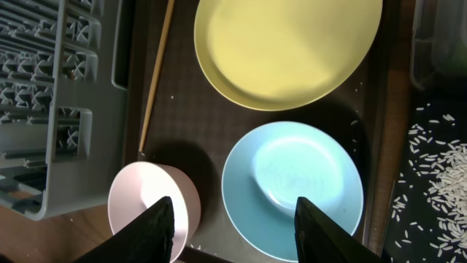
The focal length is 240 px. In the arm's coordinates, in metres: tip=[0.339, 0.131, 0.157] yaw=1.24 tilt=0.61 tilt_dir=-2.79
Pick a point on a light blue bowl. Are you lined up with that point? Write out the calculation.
Light blue bowl: at (287, 164)
Where the gripper would land, going straight down: (295, 169)
Error right in the picture ≈ -0.008 m
Error up in the picture ≈ 0.005 m
Picture right, in the arm's axes = (cos(yaw), sin(yaw)) = (cos(1.24), sin(1.24)) = (0.325, 0.946)
Picture up, in the arm's axes = (-sin(yaw), cos(yaw)) = (-0.946, 0.325)
Move = error right × picture right + error up × picture up = -0.008 × (0.325, 0.946) + 0.005 × (-0.946, 0.325) = (-0.007, -0.006) m
Target = tip + move = (0.339, 0.131) + (-0.007, -0.006) = (0.332, 0.125) m
Distance to move = √((-0.007)² + (-0.006)²) = 0.009 m
Lined up (within 0.02 m)? 0.009 < 0.02, so yes
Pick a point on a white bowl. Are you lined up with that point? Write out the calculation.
White bowl: at (147, 181)
Where the gripper would land, going straight down: (295, 169)
Error right in the picture ≈ -0.186 m
Error up in the picture ≈ -0.025 m
Picture right, in the arm's axes = (cos(yaw), sin(yaw)) = (cos(1.24), sin(1.24)) = (0.325, 0.946)
Picture up, in the arm's axes = (-sin(yaw), cos(yaw)) = (-0.946, 0.325)
Move = error right × picture right + error up × picture up = -0.186 × (0.325, 0.946) + (-0.025) × (-0.946, 0.325) = (-0.037, -0.184) m
Target = tip + move = (0.339, 0.131) + (-0.037, -0.184) = (0.302, -0.053) m
Distance to move = √((-0.037)² + (-0.184)²) = 0.188 m
Lined up (within 0.02 m)? 0.188 ≥ 0.02, so no
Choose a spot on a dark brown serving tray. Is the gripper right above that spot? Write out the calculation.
Dark brown serving tray: at (200, 123)
Where the gripper would land, going straight down: (295, 169)
Error right in the picture ≈ -0.114 m
Error up in the picture ≈ 0.049 m
Picture right, in the arm's axes = (cos(yaw), sin(yaw)) = (cos(1.24), sin(1.24)) = (0.325, 0.946)
Picture up, in the arm's axes = (-sin(yaw), cos(yaw)) = (-0.946, 0.325)
Move = error right × picture right + error up × picture up = -0.114 × (0.325, 0.946) + 0.049 × (-0.946, 0.325) = (-0.083, -0.092) m
Target = tip + move = (0.339, 0.131) + (-0.083, -0.092) = (0.256, 0.039) m
Distance to move = √((-0.083)² + (-0.092)²) = 0.124 m
Lined up (within 0.02 m)? 0.124 ≥ 0.02, so no
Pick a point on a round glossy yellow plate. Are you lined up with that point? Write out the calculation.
Round glossy yellow plate: at (282, 48)
Where the gripper would land, going straight down: (295, 169)
Error right in the picture ≈ -0.013 m
Error up in the picture ≈ 0.126 m
Picture right, in the arm's axes = (cos(yaw), sin(yaw)) = (cos(1.24), sin(1.24)) = (0.325, 0.946)
Picture up, in the arm's axes = (-sin(yaw), cos(yaw)) = (-0.946, 0.325)
Move = error right × picture right + error up × picture up = -0.013 × (0.325, 0.946) + 0.126 × (-0.946, 0.325) = (-0.123, 0.029) m
Target = tip + move = (0.339, 0.131) + (-0.123, 0.029) = (0.216, 0.160) m
Distance to move = √((-0.123)² + 0.029²) = 0.126 m
Lined up (within 0.02 m)? 0.126 ≥ 0.02, so no
